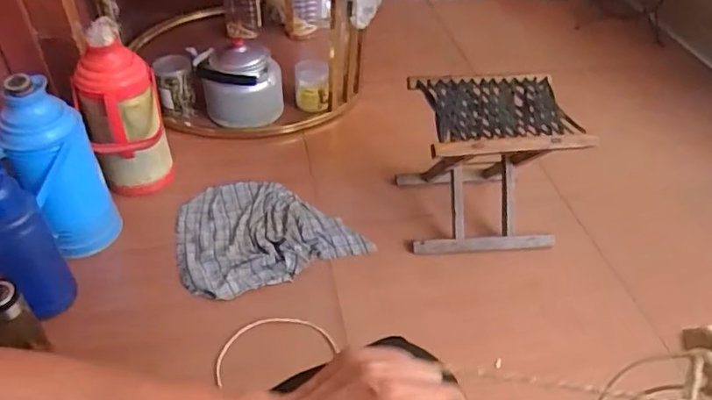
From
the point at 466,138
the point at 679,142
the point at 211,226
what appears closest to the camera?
the point at 466,138

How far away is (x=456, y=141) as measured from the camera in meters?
1.018

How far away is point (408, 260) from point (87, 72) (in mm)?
751

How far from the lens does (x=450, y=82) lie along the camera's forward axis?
45.66 inches

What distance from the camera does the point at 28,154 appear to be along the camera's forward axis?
37.69 inches

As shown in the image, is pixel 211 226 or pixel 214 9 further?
pixel 214 9

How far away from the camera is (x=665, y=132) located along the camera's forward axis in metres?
1.602

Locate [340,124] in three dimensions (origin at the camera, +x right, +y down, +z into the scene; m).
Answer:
(-0.041, -0.204, 1.475)

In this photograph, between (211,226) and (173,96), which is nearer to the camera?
(211,226)

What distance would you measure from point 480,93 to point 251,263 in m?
0.597

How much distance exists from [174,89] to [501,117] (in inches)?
32.35

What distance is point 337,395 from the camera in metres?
0.342

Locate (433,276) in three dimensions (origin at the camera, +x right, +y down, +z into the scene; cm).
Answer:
(16.2, 16.1, 115.0)

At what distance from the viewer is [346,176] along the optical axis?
4.424 feet

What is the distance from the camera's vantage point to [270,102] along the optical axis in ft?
4.558

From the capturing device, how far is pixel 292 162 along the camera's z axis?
4.470 feet

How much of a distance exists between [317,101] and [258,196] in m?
0.398

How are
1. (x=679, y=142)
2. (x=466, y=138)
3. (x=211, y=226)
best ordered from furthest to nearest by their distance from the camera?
(x=679, y=142)
(x=211, y=226)
(x=466, y=138)

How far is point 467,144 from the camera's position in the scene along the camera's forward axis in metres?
1.008

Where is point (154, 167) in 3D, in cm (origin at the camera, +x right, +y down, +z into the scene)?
(-46.6, -7.6, 127.3)

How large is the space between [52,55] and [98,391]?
3.422ft

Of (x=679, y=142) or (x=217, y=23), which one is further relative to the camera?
(x=217, y=23)

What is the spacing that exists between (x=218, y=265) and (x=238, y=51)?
566mm
